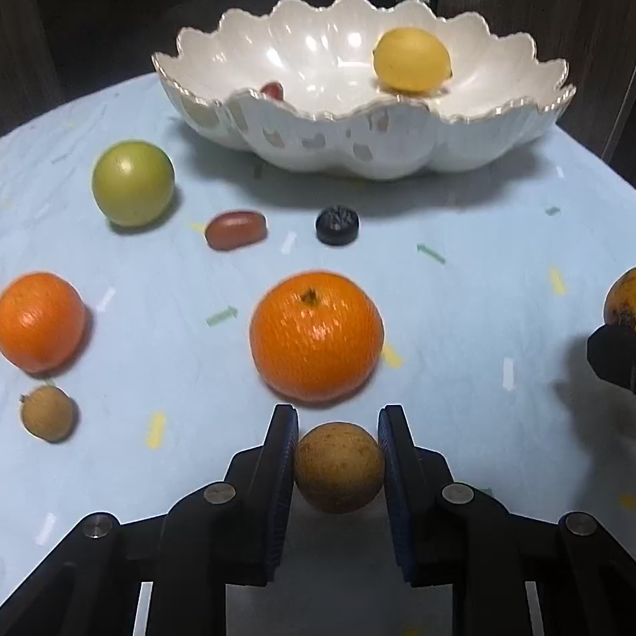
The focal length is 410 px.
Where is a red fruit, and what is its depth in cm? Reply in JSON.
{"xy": [235, 230], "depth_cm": 19.4}
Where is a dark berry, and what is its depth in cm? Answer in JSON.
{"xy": [336, 225], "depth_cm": 19.5}
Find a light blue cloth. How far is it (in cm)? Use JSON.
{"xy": [476, 286], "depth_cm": 18.3}
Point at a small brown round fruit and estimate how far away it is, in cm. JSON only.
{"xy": [338, 467], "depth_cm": 9.8}
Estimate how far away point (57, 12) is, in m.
0.389
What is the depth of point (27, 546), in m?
0.104
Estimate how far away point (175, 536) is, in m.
0.061
